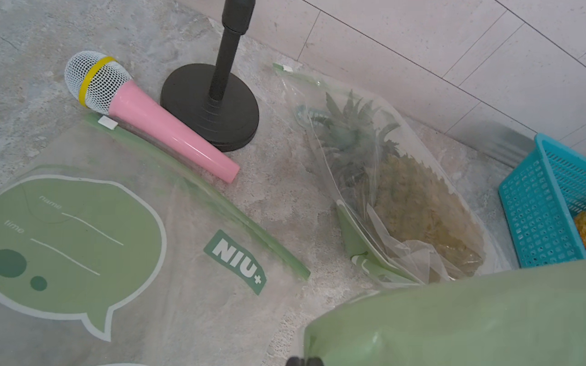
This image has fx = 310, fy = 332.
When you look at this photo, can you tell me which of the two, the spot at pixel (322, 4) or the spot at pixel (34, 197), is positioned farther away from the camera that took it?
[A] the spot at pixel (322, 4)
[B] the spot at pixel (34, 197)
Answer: [A] the spot at pixel (322, 4)
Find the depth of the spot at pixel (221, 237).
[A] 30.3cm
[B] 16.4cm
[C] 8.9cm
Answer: [A] 30.3cm
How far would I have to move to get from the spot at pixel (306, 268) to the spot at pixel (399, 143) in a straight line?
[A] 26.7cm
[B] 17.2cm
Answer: [B] 17.2cm
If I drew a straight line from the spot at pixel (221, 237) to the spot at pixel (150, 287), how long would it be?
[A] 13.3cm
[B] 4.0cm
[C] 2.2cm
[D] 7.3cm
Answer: [D] 7.3cm
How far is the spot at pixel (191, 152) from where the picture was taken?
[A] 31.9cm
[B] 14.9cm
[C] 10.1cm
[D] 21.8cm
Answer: [A] 31.9cm
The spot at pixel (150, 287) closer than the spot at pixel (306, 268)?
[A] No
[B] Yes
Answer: [B] Yes
